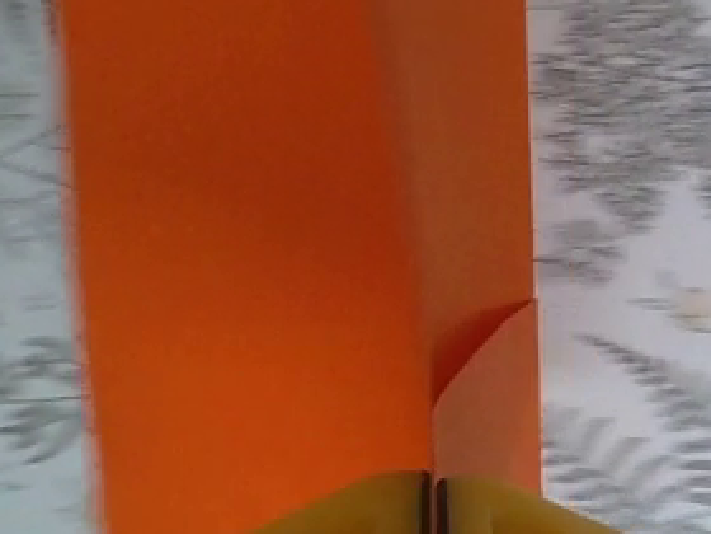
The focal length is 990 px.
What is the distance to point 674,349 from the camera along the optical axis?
9.49 inches

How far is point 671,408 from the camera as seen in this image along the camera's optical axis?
243 mm

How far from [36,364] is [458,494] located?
238mm

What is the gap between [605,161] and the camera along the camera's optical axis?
0.240 metres

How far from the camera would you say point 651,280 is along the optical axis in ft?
0.789

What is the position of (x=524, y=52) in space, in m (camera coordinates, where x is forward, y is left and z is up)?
(0.242, -0.042, 0.054)

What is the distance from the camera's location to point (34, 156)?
0.292 metres

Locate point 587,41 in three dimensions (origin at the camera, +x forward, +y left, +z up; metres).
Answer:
(0.237, -0.057, 0.055)

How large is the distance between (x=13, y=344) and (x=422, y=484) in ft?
0.782

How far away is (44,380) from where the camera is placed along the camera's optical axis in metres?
0.301

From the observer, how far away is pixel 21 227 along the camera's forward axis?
0.297 meters

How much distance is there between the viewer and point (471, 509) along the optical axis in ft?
0.277
